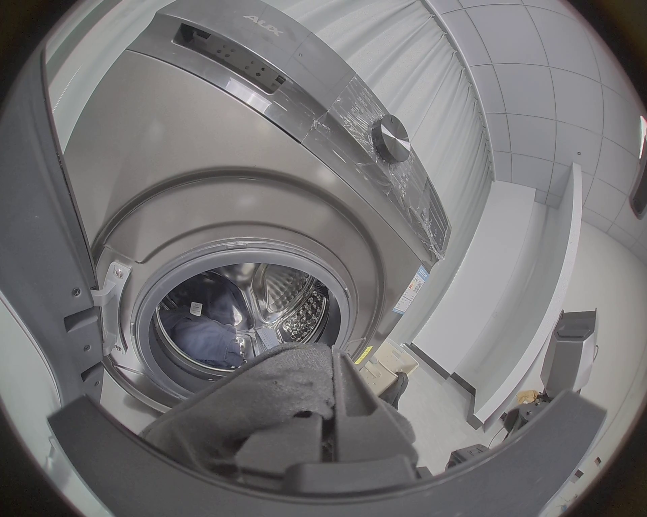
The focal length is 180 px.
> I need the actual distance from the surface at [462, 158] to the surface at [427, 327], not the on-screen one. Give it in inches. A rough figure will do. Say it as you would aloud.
seventy-nine inches
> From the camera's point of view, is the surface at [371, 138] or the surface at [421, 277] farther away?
the surface at [421, 277]
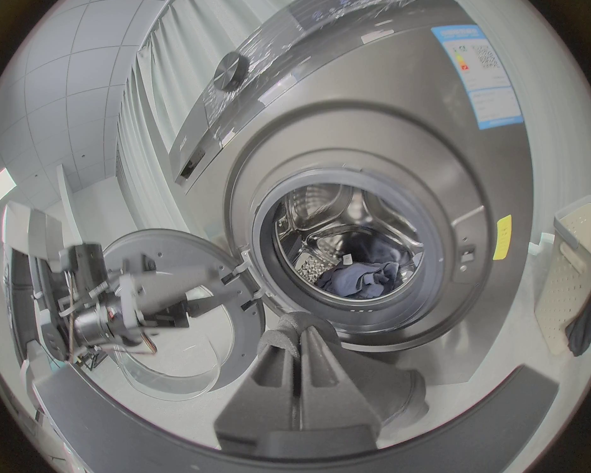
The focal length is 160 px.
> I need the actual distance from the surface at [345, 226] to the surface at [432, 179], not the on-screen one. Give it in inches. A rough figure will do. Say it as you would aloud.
sixteen inches
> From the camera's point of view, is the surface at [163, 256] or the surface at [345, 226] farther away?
the surface at [345, 226]
